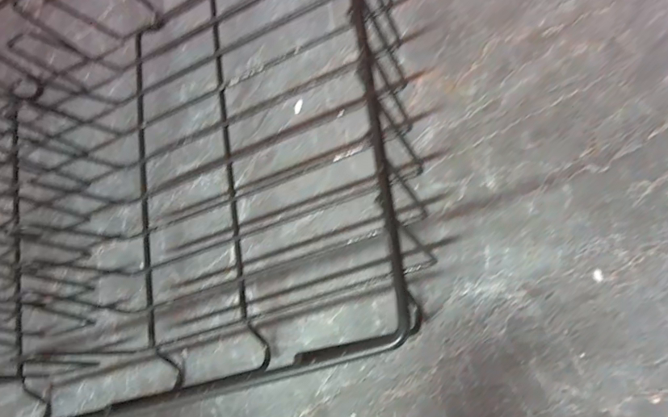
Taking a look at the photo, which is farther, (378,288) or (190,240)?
(190,240)

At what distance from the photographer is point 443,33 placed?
1.148 ft

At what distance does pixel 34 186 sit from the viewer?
0.560 metres

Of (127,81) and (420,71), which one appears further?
(127,81)

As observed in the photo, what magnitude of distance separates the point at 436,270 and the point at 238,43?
232 millimetres

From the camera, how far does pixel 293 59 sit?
1.368ft

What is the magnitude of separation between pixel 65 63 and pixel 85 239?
16.0cm

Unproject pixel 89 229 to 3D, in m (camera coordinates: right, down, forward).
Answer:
(-0.189, 0.021, 0.505)

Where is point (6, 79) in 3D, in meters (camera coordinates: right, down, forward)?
(-0.294, -0.106, 0.625)

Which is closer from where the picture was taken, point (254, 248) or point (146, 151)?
point (254, 248)

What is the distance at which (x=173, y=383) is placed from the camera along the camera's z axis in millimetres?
418

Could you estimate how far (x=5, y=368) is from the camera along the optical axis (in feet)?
1.746

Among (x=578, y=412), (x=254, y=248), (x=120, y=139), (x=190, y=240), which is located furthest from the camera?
(x=120, y=139)

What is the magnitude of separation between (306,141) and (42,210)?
0.900ft

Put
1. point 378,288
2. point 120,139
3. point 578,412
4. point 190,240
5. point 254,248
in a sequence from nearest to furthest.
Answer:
1. point 578,412
2. point 378,288
3. point 254,248
4. point 190,240
5. point 120,139

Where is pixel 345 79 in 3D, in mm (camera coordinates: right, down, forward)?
(12, -79, 387)

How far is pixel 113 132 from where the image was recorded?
50.6cm

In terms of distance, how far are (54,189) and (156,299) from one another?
0.154m

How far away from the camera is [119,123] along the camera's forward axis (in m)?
0.511

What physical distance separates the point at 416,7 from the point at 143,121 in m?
0.243

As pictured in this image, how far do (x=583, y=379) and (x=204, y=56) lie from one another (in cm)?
35.9

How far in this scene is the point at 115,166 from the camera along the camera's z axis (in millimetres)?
496

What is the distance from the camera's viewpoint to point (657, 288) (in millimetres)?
242
